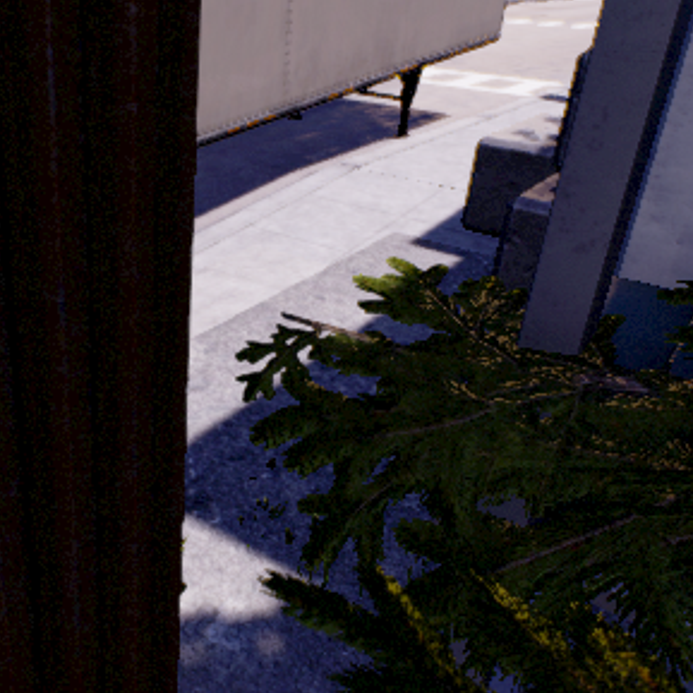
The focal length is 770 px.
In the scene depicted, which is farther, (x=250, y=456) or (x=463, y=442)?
(x=250, y=456)

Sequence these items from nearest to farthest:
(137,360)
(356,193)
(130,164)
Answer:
(130,164)
(137,360)
(356,193)

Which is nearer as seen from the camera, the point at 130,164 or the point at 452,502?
the point at 130,164

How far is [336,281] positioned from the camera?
733 cm

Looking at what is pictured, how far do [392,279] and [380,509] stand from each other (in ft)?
3.24

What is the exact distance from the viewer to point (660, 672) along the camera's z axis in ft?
2.78

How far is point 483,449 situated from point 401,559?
2.05 meters

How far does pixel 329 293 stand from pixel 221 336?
4.50 ft

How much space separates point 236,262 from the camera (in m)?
7.77

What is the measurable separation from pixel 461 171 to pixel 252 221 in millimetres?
3505

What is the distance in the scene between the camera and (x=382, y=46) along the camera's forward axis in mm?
11801

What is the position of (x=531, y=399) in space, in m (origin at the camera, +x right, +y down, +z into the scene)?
(0.49, 0.15, 2.29)

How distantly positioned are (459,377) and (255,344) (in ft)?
2.01

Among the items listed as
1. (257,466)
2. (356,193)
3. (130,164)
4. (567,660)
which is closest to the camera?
(567,660)

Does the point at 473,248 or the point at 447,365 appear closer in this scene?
the point at 447,365

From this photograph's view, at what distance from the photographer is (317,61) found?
10.3 m

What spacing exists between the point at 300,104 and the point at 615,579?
30.2 feet

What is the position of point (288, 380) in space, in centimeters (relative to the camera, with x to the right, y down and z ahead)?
(-18, 10, 224)

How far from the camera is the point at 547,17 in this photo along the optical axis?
151 feet

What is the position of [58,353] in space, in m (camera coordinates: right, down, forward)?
(-0.46, 0.01, 1.17)

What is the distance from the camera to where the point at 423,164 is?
1120 centimetres

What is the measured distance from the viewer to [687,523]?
6.50 ft

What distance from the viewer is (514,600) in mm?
922
